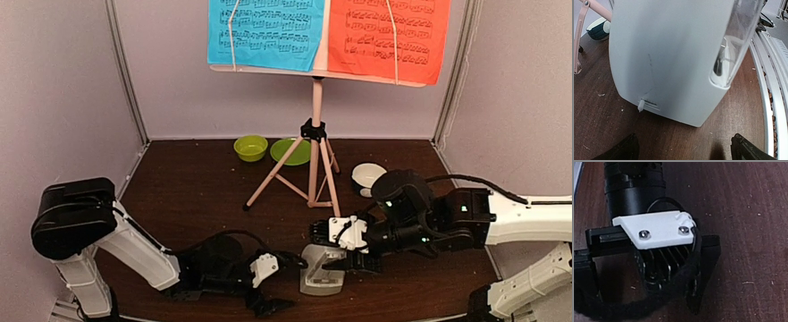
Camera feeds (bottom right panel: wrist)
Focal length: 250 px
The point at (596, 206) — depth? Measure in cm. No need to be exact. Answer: About 32 cm
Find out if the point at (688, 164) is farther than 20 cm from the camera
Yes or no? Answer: Yes
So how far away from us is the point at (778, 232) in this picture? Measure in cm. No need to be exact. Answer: About 40 cm
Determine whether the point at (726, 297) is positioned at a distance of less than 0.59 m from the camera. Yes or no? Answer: Yes
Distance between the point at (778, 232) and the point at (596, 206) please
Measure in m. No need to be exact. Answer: About 0.29 m
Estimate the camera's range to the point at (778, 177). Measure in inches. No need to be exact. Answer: About 19 in
